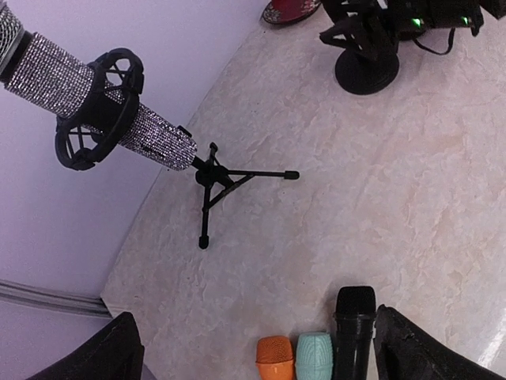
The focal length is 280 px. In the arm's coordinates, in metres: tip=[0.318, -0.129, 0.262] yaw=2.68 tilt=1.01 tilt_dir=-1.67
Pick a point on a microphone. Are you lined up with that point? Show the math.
Microphone: pixel (158, 135)
Going straight down, the gripper lands at: (356, 316)
Offset right in the picture ≈ -0.102 m
Offset up in the picture ≈ 0.145 m
Picture right, in the arm's axes = (cos(yaw), sin(yaw)) = (cos(2.68), sin(2.68)) = (-0.895, 0.445)
Picture up, in the arm's axes = (-sin(yaw), cos(yaw)) = (-0.445, -0.895)
Move = offset right × picture right + offset up × picture up = -0.102 × (-0.895, 0.445) + 0.145 × (-0.445, -0.895) = (0.027, -0.175) m
Target = tip + move = (0.318, -0.129) + (0.027, -0.175) = (0.345, -0.304) m
Length of the move = √(0.027² + (-0.175)²) = 0.177 m
Lined up (within 0.02 m)? 0.177 ≥ 0.02, so no
